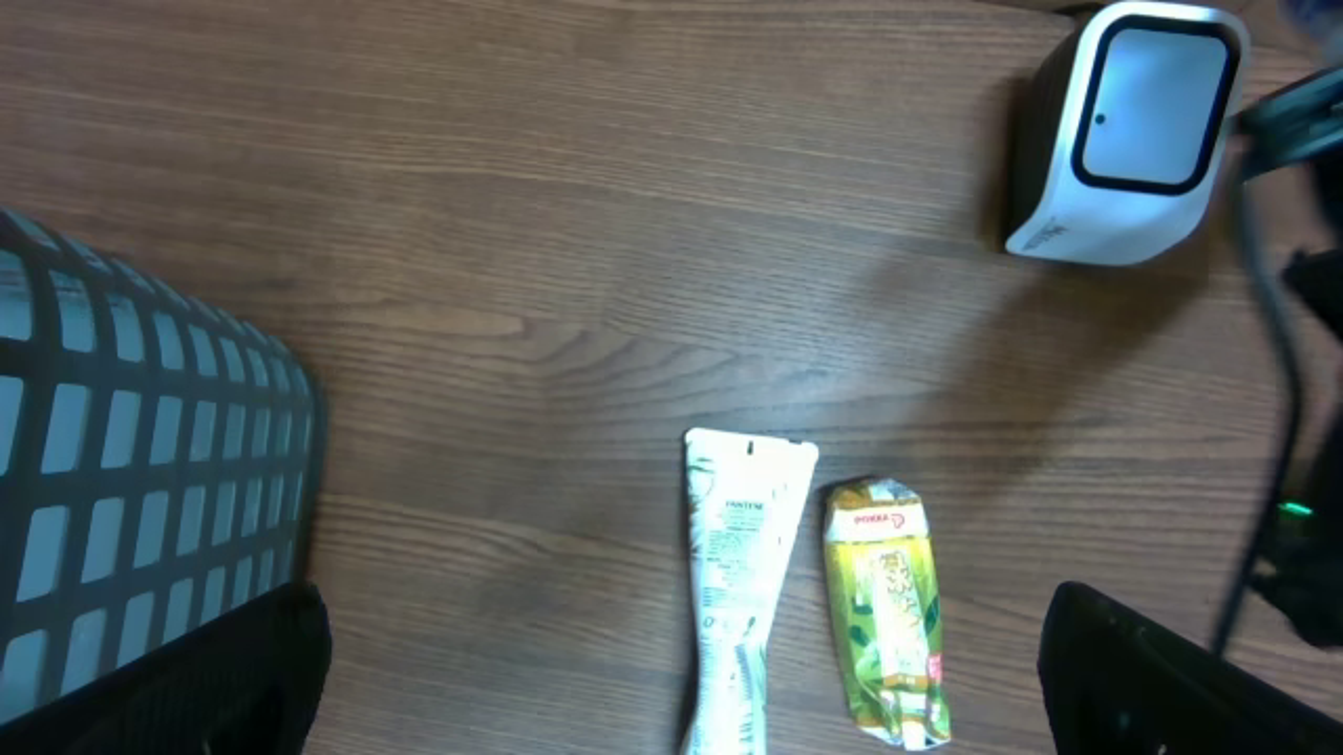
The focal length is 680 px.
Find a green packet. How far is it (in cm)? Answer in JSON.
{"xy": [878, 548], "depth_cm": 36.8}
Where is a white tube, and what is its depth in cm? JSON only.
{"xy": [748, 470], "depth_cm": 39.4}
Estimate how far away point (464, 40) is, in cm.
43.6
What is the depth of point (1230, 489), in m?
0.411
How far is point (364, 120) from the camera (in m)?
0.431
